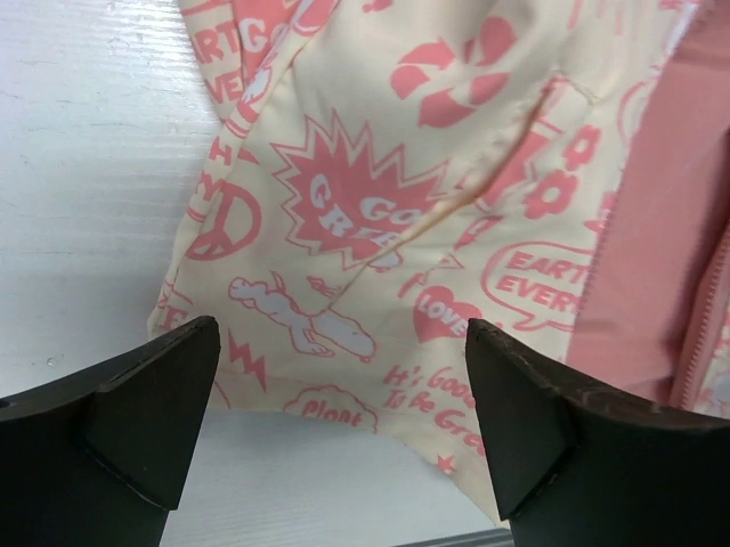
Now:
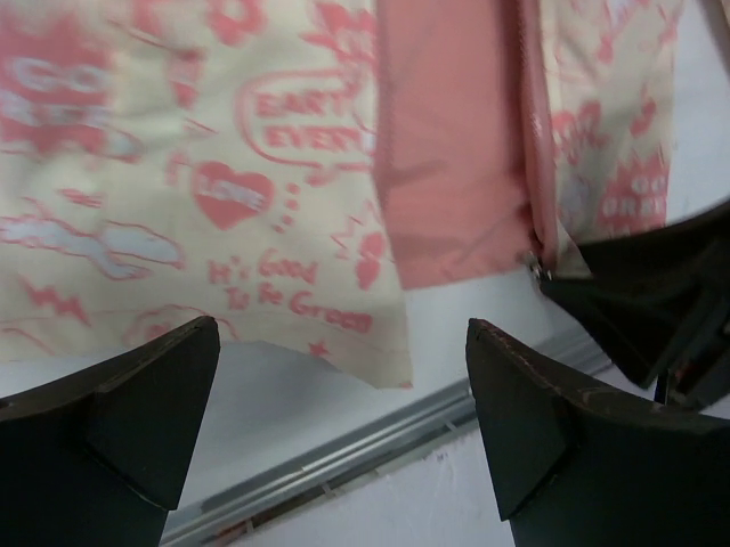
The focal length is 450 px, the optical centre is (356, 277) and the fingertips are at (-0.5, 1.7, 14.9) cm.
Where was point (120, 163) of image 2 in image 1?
[372, 271]
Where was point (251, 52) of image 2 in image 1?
[538, 225]
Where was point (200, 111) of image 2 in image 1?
[464, 252]
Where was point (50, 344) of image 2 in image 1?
[230, 397]
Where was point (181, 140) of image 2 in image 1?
[432, 267]
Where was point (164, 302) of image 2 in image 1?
[330, 382]
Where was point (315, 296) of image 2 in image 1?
[466, 418]
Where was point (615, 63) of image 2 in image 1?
out of view
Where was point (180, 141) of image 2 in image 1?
[430, 267]
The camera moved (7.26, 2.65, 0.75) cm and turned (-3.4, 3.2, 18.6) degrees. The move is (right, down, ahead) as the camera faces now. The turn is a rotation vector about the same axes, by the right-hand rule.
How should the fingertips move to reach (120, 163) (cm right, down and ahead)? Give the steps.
Match in image 1: (372, 271)
Lens distortion: small
With the camera's turn undone = (372, 271) rotated by (3.4, -3.2, -18.6) degrees = (340, 244)
Shift in x = 340 - 120 = 220 px
Pixels from centre = 340 - 356 = -16 px
Depth = (focal length * move right - pixels from centre * move ahead) / shift = (450 * 7.26 - (-16) * 0.75) / 220 = (3267 - (-12)) / 220 = 3279 / 220 = 14.9 cm
Right of the camera = (x - centre x) * depth / focal length = (120 - 356) * 14.9 / 450 = -7.8 cm
Down from the camera = (y - centre y) * depth / focal length = (163 - 277) * 14.9 / 450 = -3.8 cm
Offset = (right, down, depth) - fingertips = (-7.8, -3.8, 14.9) - (-0.5, 1.7, 14.9) = (-7.3, -5.5, 0.0) cm
Between the fingers? no
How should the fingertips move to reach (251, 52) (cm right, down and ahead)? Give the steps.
Match in image 1: (538, 225)
Lens distortion: small
With the camera's turn undone = (538, 225) rotated by (3.4, -3.2, -18.6) degrees = (482, 148)
Shift in x = 482 - 251 = 231 px
Pixels from centre = 482 - 356 = 126 px
Depth = (focal length * move right - pixels from centre * move ahead) / shift = (450 * 7.26 - 126 * 0.75) / 231 = (3267 - 94.5) / 231 = 3172.5 / 231 = 13.7 cm
Right of the camera = (x - centre x) * depth / focal length = (251 - 356) * 13.7 / 450 = -3.2 cm
Down from the camera = (y - centre y) * depth / focal length = (52 - 277) * 13.7 / 450 = -6.8 cm
Offset = (right, down, depth) - fingertips = (-3.2, -6.8, 13.7) - (-0.5, 1.7, 14.9) = (-2.7, -8.5, -1.2) cm
Between the fingers? no
